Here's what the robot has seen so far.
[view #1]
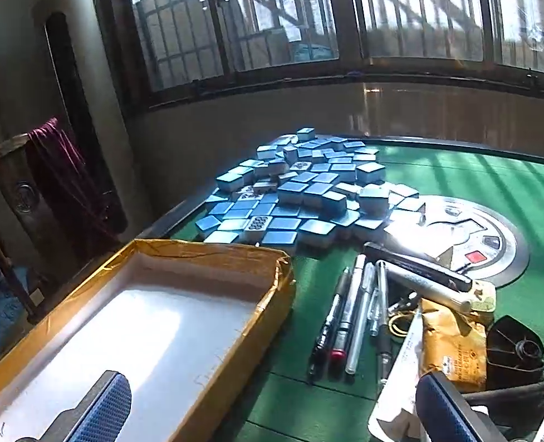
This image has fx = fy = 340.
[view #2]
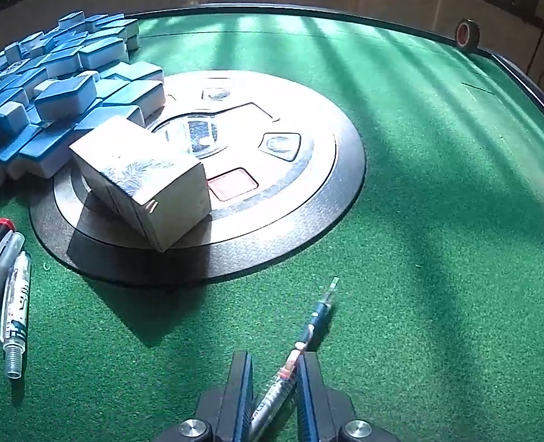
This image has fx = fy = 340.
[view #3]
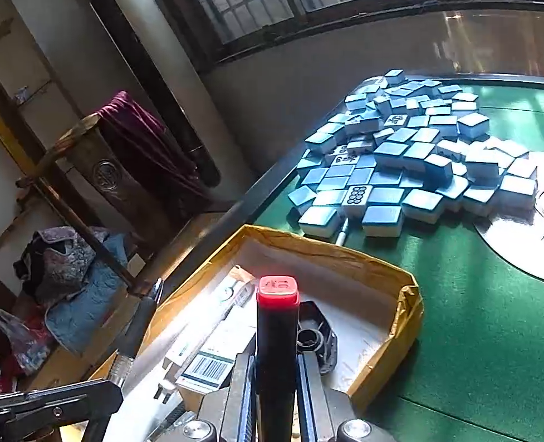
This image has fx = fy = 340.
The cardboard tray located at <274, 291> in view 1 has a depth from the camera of 28.6 centimeters.
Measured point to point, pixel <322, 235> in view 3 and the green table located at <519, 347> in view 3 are 25.4 centimeters apart.
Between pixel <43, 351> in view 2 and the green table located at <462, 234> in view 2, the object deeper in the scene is the green table located at <462, 234> in view 2.
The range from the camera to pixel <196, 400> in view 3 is 21.9 centimeters.
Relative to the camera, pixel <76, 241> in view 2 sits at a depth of 16.2 centimeters.
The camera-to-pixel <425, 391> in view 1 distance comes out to 8.8 centimeters.
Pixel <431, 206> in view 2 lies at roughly 19.1 centimeters from the camera.
